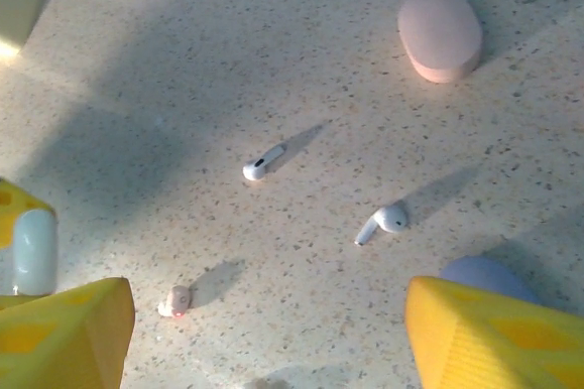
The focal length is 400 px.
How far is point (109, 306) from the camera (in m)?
0.081
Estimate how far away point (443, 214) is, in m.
0.225
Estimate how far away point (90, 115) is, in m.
0.394
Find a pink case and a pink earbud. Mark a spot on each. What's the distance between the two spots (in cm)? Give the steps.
Pink case: pixel (440, 33), depth ≈ 23.0 cm
Pink earbud: pixel (177, 300), depth ≈ 27.3 cm
Difference across the image ≈ 23.8 cm
Depth difference = 27.3 - 23.0 = 4.3 cm
Distance = sqrt(difference across the image^2 + depth difference^2) = sqrt(23.8^2 + 4.3^2) = 24.2 cm
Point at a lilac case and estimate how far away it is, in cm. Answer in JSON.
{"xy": [483, 276], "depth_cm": 18.6}
